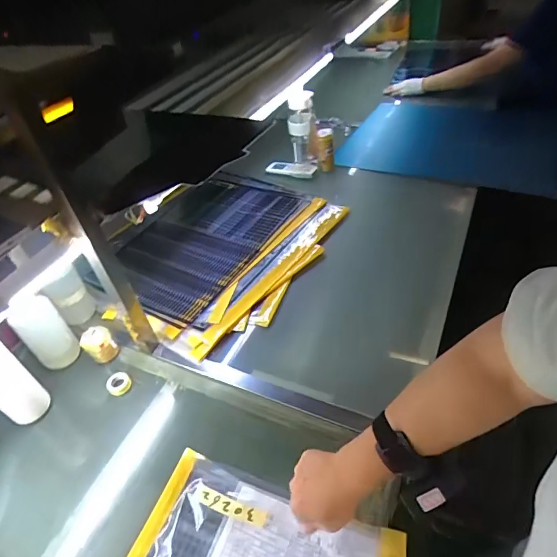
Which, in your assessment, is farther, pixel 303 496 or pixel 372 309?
pixel 372 309

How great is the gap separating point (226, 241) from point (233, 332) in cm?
29.9

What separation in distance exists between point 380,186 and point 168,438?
87.8 centimetres

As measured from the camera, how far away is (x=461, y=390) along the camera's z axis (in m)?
0.38

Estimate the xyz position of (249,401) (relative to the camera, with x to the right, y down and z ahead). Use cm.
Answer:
(-4.8, 20.7, 69.5)

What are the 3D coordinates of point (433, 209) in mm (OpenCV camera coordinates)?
(431, -194, 1146)

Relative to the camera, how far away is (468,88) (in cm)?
155.4

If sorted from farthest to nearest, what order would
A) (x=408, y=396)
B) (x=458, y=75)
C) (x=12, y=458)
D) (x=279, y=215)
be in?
(x=458, y=75), (x=279, y=215), (x=12, y=458), (x=408, y=396)

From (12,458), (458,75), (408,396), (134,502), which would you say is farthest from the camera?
(458,75)

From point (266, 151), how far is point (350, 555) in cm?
105.0

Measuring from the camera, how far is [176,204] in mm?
1130

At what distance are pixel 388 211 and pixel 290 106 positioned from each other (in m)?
0.40

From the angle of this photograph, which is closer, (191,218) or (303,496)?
(303,496)

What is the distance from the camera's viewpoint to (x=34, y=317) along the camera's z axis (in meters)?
0.72

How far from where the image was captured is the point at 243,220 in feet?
3.54

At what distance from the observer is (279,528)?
0.55 m

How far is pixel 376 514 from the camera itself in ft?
1.81

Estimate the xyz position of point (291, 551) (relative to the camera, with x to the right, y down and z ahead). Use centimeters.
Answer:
(1.6, 35.0, 53.0)

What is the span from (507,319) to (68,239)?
1.925 ft

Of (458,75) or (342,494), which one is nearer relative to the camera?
(342,494)

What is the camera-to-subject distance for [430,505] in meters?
0.41

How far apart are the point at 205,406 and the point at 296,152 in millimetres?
832

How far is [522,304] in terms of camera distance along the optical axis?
0.34m
